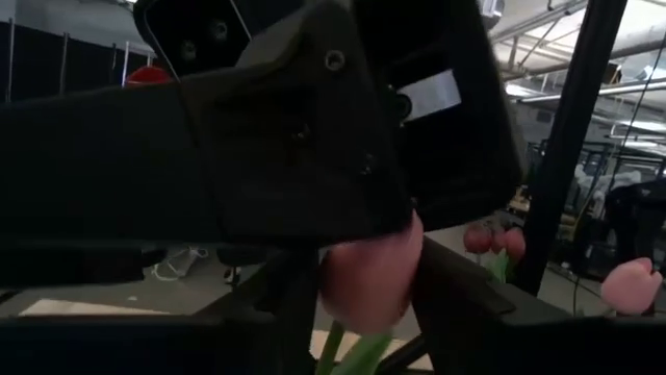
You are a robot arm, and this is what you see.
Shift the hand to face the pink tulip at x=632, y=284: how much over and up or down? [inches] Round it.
10 to the right, 5 down
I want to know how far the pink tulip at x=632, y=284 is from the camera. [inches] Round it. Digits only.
11
